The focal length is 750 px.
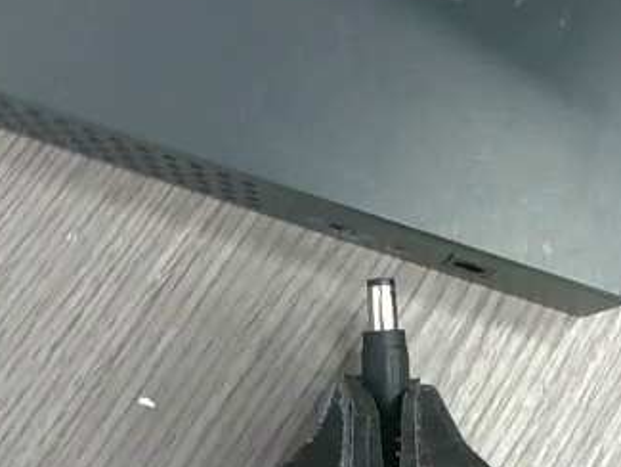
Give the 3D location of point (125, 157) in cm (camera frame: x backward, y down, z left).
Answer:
(-15.2, -1.4, 3.5)

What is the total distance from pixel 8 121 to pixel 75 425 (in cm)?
6.0

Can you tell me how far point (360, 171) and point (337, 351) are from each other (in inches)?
1.54

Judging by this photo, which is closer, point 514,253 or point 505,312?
point 514,253

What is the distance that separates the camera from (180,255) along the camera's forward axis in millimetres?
157

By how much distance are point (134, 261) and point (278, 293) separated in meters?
0.029

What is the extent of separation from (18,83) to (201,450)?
0.074 m

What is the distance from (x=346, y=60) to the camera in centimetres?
14.0

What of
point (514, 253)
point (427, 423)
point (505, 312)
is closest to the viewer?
point (427, 423)

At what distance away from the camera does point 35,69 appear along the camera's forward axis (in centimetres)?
13.8

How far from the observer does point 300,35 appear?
5.54 inches

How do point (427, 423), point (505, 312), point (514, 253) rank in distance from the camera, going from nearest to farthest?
1. point (427, 423)
2. point (514, 253)
3. point (505, 312)

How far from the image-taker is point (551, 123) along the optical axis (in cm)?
13.8

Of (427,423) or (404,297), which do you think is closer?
(427,423)

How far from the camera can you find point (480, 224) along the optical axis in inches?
5.30

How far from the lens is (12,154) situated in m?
0.161

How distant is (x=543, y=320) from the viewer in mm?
154

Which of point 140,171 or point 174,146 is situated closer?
point 174,146

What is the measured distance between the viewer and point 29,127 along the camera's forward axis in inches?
5.98

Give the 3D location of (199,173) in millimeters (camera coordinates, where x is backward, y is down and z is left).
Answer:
(-145, -11, 20)

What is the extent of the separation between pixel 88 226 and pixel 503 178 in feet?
0.272

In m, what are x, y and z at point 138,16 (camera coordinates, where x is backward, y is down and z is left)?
(-0.141, -0.038, 0.030)

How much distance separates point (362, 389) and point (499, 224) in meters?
0.039
